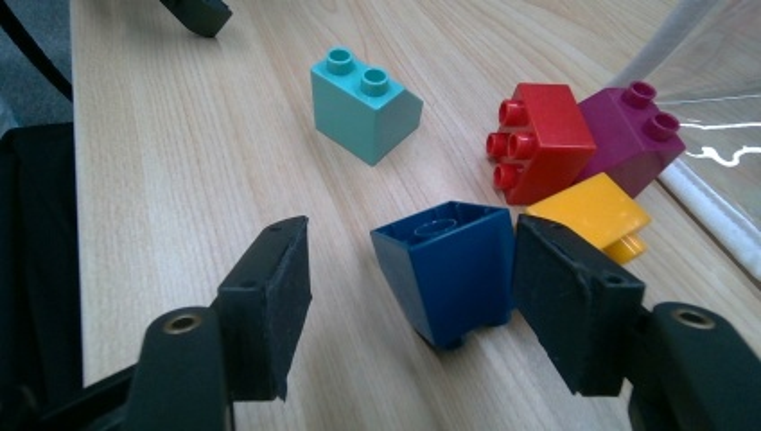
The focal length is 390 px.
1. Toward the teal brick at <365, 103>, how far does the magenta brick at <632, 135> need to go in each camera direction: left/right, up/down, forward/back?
0.091 m left, 0.010 m up and 0.001 m back
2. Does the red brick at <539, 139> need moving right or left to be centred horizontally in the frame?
Left
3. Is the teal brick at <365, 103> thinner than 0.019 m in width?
No
